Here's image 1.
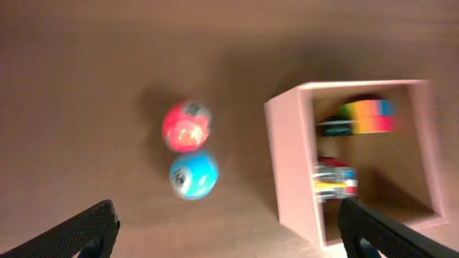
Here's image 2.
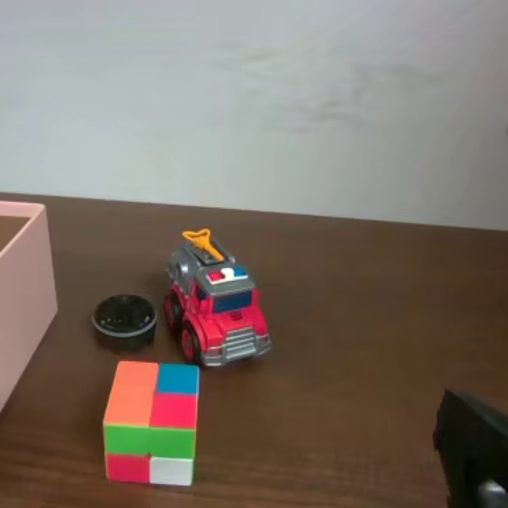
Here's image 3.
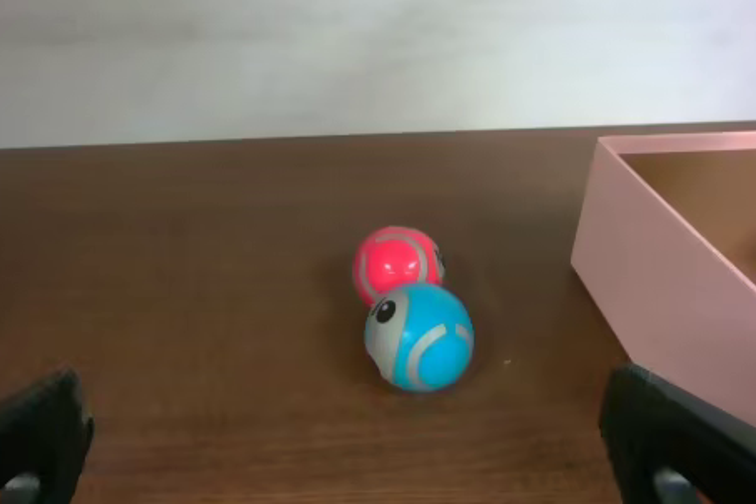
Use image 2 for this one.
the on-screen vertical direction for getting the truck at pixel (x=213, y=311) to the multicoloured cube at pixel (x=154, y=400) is down
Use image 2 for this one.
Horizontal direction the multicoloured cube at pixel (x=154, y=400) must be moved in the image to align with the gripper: right.
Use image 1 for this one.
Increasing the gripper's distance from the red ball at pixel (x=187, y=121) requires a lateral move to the right.
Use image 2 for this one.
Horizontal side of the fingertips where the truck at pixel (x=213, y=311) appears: right
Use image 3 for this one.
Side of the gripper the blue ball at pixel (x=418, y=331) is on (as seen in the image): right
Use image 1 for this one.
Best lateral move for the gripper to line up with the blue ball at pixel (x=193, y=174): left.
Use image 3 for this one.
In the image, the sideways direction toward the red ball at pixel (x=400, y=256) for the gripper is right.
